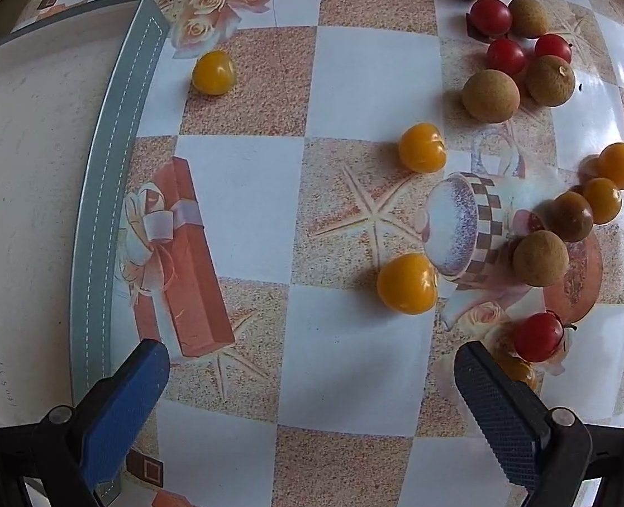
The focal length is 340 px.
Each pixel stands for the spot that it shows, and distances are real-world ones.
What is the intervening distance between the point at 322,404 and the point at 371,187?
0.321ft

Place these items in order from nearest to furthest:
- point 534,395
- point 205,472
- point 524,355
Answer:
point 534,395
point 524,355
point 205,472

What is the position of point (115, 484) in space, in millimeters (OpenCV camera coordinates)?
(-116, 138, 146)

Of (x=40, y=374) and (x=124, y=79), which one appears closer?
(x=124, y=79)

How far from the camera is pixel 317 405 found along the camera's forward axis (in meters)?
0.14

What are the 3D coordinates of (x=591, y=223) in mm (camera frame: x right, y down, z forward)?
(126, -12, 117)

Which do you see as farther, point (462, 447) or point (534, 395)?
point (462, 447)

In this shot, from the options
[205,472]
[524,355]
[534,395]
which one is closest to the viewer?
[534,395]

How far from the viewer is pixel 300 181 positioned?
0.15 metres

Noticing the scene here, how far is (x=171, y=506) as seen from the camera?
14.8cm

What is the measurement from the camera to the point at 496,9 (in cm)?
12.3

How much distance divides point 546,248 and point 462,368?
0.207 ft

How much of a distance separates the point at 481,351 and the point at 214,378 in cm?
11.5

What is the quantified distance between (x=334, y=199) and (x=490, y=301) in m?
0.08

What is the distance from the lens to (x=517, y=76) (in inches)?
5.41

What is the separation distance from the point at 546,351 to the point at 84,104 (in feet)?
0.89

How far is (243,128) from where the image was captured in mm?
153

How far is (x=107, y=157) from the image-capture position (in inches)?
5.31

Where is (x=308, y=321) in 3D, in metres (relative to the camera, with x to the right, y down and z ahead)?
(-0.001, 0.029, 0.146)

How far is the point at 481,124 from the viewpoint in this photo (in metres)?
0.14

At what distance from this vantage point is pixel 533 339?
12.0 cm

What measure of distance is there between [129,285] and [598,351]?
9.66 inches

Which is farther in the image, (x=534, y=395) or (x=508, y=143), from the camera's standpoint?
(x=508, y=143)
